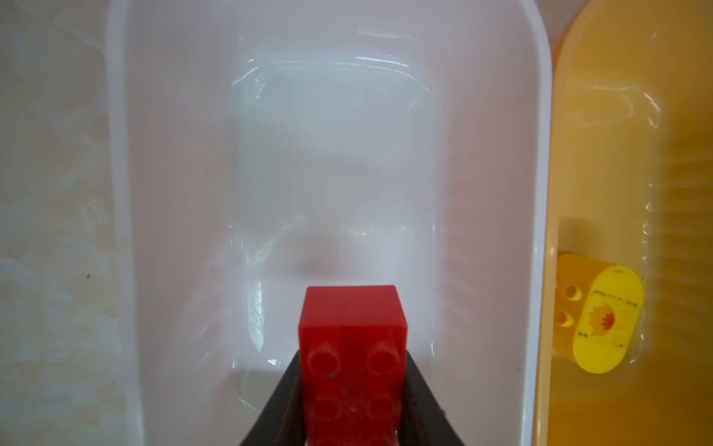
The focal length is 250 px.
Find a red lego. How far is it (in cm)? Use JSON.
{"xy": [352, 321], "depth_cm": 7.2}
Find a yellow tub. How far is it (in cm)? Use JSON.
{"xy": [630, 212], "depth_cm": 18.4}
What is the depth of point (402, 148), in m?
0.159
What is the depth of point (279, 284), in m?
0.156
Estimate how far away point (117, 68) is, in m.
0.081
